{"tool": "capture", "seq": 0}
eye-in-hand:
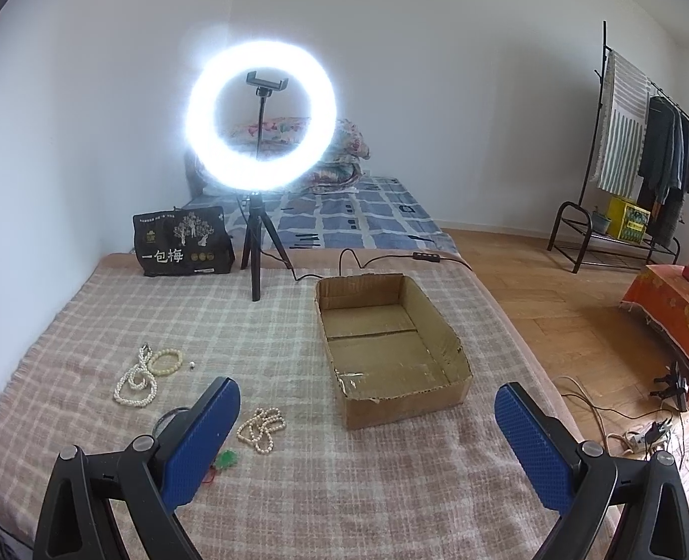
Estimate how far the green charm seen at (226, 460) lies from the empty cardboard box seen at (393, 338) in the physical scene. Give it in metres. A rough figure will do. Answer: about 0.31 m
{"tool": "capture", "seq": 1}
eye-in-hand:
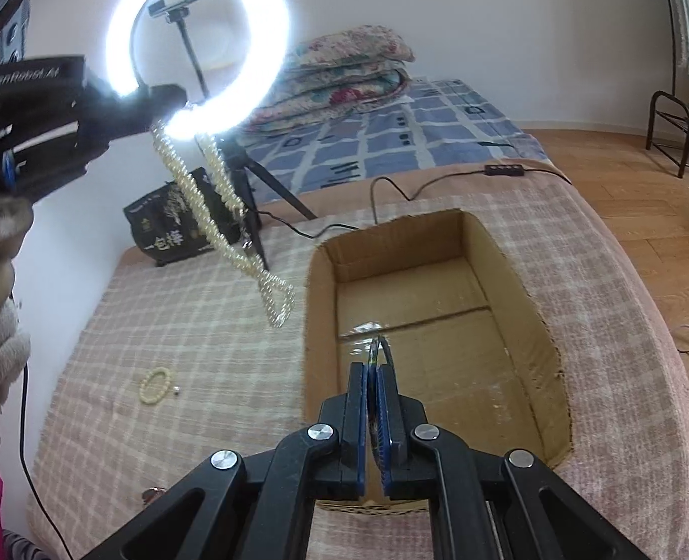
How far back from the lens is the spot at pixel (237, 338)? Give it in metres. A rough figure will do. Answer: about 0.36 m
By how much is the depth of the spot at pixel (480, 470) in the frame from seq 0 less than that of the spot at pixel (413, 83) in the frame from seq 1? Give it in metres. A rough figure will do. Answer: 0.95 m
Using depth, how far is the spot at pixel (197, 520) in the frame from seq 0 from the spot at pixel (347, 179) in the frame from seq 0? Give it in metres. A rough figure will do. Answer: about 1.28 m
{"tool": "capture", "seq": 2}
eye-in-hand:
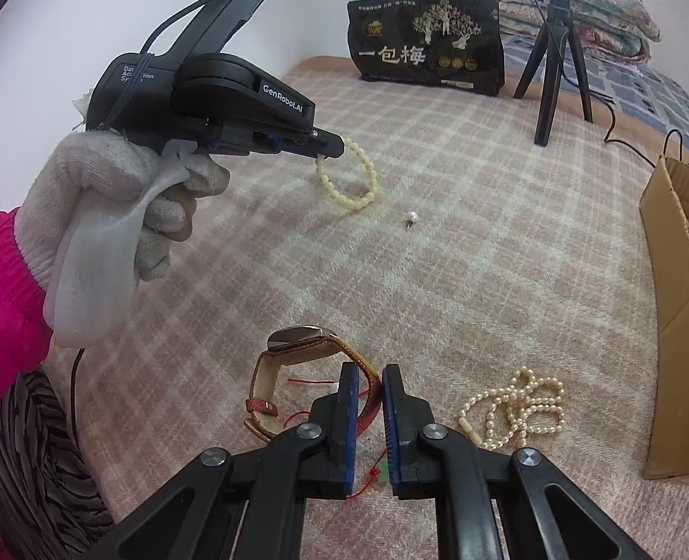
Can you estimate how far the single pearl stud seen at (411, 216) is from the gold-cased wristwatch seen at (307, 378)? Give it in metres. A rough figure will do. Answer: about 0.14 m
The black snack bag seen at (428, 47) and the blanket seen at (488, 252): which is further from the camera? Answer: the black snack bag
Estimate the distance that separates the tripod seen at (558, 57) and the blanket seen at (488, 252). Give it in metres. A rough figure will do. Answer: about 0.26 m
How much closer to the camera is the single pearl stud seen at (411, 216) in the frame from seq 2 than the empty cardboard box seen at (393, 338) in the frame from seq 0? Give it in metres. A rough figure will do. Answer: 0.26 m
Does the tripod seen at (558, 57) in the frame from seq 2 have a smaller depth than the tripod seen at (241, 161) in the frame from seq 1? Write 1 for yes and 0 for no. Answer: 1
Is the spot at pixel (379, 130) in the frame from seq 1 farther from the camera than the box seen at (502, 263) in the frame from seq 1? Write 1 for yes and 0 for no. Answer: 1
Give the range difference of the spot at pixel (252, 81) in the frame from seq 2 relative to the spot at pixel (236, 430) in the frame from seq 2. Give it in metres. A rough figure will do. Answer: about -0.05 m
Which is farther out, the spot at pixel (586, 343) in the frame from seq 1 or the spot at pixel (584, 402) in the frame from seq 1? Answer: the spot at pixel (586, 343) in the frame from seq 1
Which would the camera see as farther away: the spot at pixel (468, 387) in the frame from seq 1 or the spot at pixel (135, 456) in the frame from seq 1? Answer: the spot at pixel (135, 456) in the frame from seq 1
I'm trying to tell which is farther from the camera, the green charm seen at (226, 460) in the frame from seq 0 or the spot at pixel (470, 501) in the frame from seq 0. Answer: the green charm seen at (226, 460) in the frame from seq 0
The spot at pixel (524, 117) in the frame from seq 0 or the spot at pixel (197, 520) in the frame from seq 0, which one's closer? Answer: the spot at pixel (197, 520) in the frame from seq 0
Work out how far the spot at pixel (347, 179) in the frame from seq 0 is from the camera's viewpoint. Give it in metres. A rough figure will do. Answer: about 1.29 m
